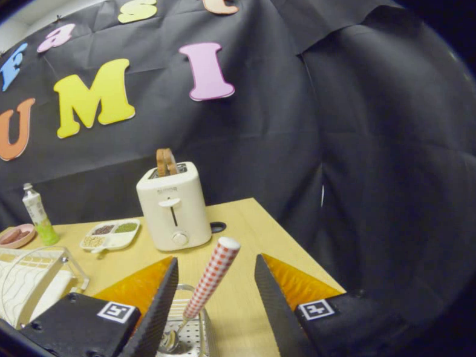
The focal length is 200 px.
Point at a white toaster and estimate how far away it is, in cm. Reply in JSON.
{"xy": [172, 201], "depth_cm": 32.7}
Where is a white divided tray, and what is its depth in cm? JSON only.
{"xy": [115, 240], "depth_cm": 40.2}
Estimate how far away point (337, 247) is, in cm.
64.6
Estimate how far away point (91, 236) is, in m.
0.424
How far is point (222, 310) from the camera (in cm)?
20.2
